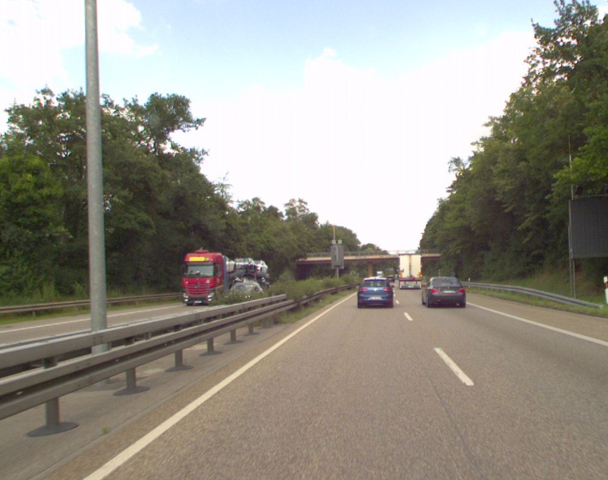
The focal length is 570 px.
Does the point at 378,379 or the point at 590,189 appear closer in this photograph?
the point at 378,379

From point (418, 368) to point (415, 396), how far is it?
2215mm

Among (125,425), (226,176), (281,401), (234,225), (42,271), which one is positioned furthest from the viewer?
(226,176)

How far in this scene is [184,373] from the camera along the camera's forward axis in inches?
393

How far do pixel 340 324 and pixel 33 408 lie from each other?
561 inches

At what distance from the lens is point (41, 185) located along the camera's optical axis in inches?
1424

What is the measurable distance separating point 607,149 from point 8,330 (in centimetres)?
2110

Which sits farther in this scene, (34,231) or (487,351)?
(34,231)

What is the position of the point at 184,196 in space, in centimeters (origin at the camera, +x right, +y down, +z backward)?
(-1023, -366, -5119)

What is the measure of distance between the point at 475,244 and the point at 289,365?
58181 millimetres

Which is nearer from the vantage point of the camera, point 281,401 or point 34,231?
point 281,401

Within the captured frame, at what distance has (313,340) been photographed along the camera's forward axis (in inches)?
556

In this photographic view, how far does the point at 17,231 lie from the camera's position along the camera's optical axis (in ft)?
115

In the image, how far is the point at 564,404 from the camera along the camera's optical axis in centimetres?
631

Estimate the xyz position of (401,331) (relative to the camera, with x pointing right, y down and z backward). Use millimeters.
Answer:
(2845, 2615, -15994)

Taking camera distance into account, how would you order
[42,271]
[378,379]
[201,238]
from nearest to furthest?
[378,379] → [42,271] → [201,238]

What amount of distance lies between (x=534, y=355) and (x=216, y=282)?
32847mm

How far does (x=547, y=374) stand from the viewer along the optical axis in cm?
833

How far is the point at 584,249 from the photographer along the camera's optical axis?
25.9 m

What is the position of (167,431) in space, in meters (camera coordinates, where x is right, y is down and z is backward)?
(-1.39, 1.97, -5.93)

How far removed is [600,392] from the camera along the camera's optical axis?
6853mm

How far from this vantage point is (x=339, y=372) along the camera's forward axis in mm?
9182

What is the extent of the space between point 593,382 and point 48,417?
6933 millimetres
